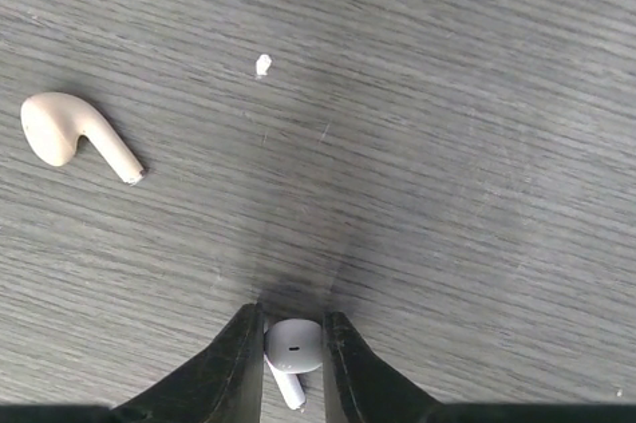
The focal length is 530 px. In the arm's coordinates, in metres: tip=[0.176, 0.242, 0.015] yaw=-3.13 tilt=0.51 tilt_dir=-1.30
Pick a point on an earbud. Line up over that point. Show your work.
Earbud: pixel (292, 340)
Going straight down, the gripper lands at: (292, 326)
Gap right in the picture ~ 0.001 m
Gap up in the picture ~ -0.002 m
Picture right, in the arm's axes = (cos(yaw), sin(yaw)) = (cos(-3.13), sin(-3.13)) = (-1.000, -0.012)
Picture up, in the arm's axes = (-sin(yaw), cos(yaw)) = (0.012, -1.000)
Move = gap right * picture right + gap up * picture up = 0.001 * (-1.000, -0.012) + (-0.002) * (0.012, -1.000) = (-0.001, 0.002) m
New position = tip + move = (0.176, 0.242) + (-0.001, 0.002) = (0.175, 0.244) m
Length of the move = sqrt((-0.001)**2 + 0.002**2) = 0.002 m
Lined up before the move (within 0.02 m)? 0.002 < 0.02, so yes
